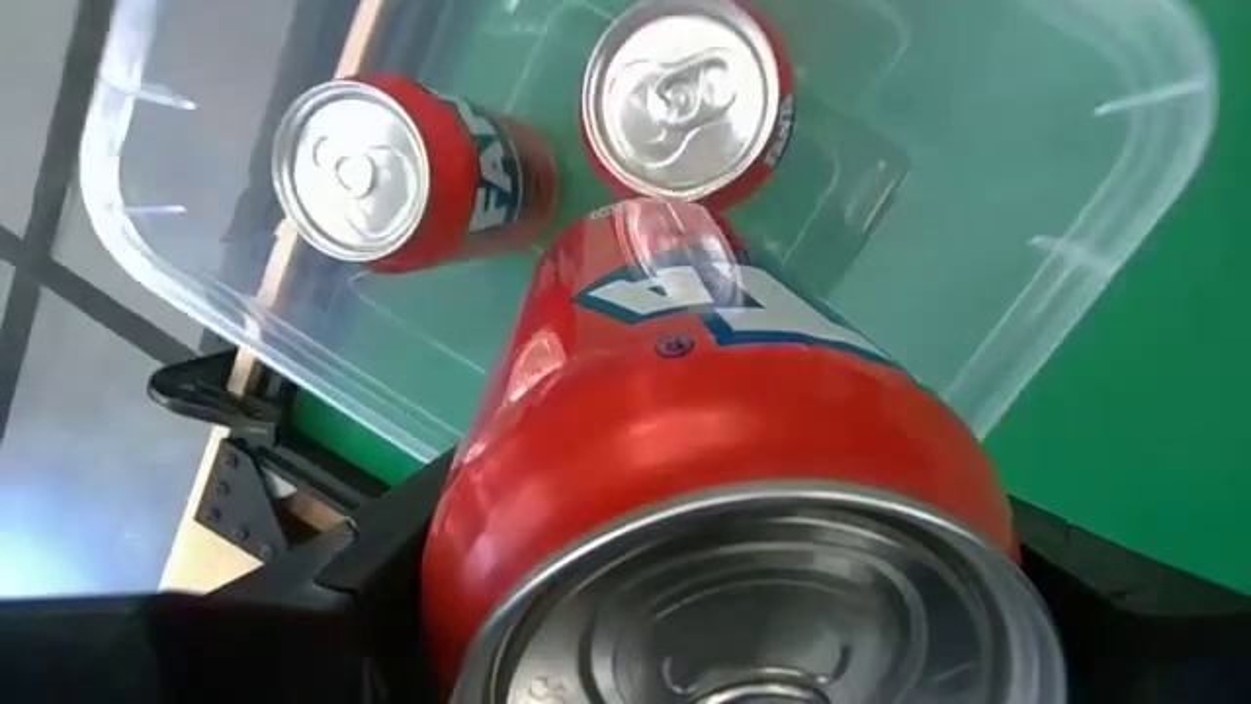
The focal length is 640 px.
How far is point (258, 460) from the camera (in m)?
0.349
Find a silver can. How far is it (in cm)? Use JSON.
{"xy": [767, 593], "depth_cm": 6.7}
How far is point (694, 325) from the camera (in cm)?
7.5
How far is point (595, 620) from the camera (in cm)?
6.6
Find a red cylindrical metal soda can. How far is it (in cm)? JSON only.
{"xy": [415, 176], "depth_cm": 19.0}
